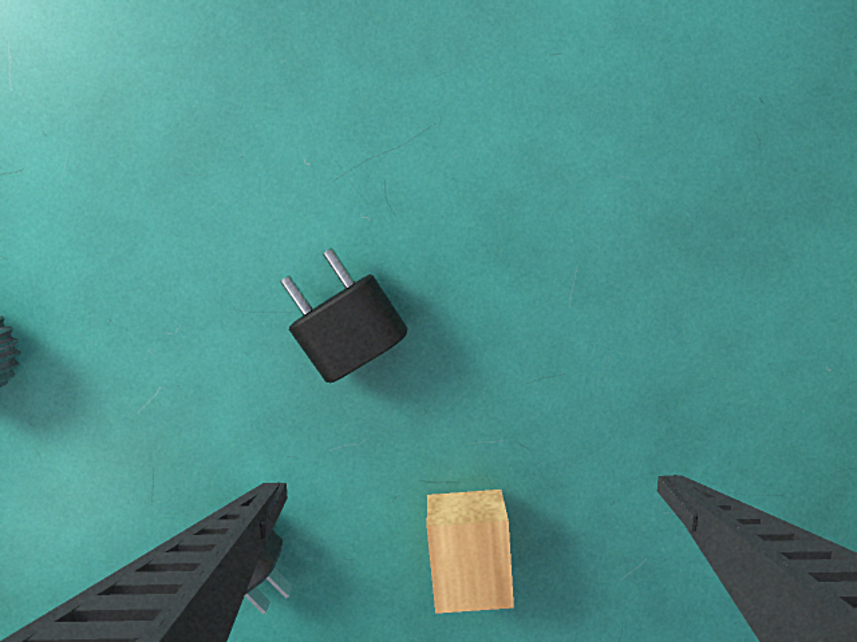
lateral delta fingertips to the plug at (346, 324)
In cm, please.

Approximately 4.0 cm to the left.

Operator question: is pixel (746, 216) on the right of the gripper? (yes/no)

yes

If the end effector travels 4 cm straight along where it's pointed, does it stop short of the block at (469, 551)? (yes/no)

yes

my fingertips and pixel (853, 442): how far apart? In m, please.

About 0.187 m.

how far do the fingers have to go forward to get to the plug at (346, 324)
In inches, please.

2.4 in or so.

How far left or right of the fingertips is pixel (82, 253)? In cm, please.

It's 14.4 cm to the left.

